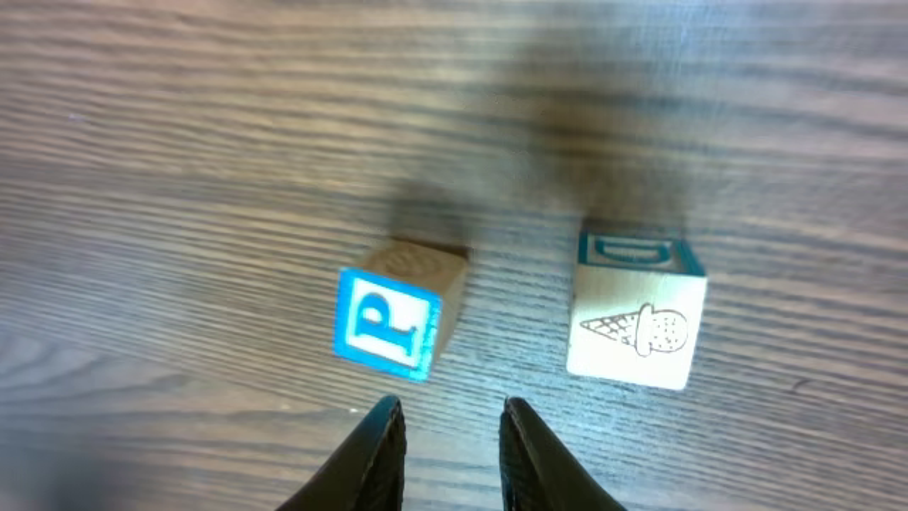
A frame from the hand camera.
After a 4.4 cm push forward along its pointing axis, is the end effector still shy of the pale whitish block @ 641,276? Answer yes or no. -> no
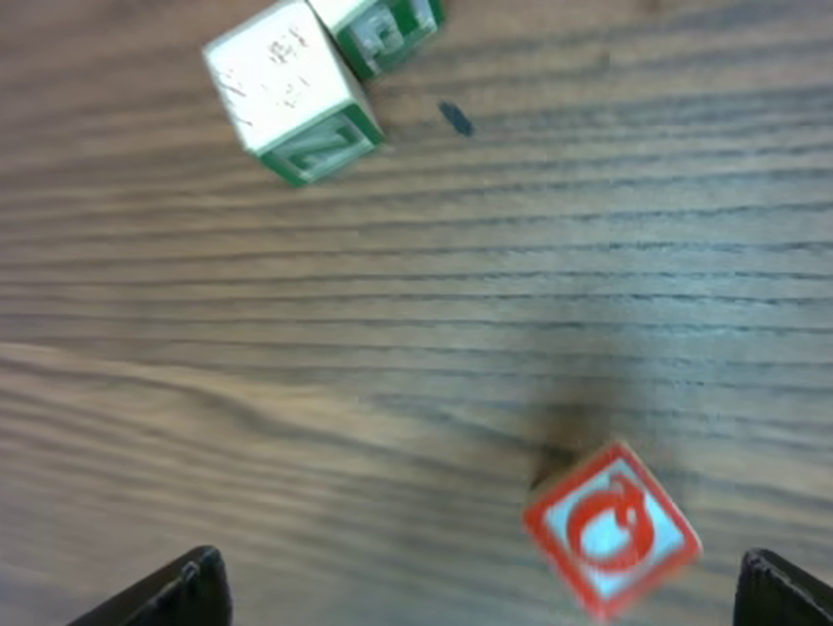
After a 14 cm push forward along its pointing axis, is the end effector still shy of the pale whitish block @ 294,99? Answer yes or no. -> no
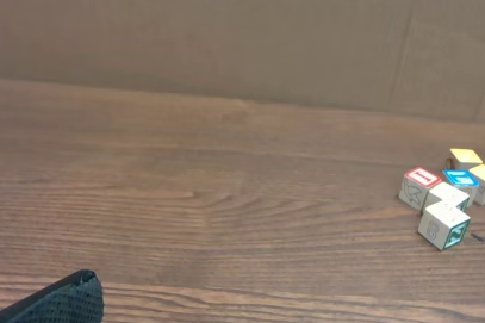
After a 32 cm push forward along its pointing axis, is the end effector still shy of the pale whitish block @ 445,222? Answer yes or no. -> no
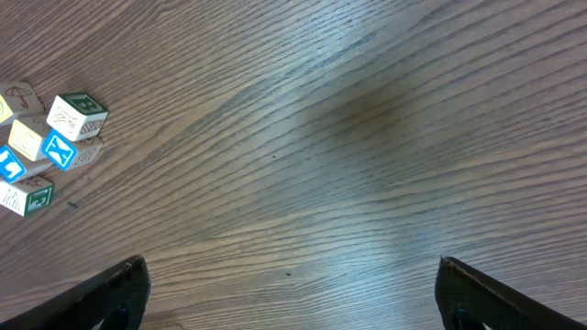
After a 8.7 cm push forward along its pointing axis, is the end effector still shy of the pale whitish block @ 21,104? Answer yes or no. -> yes
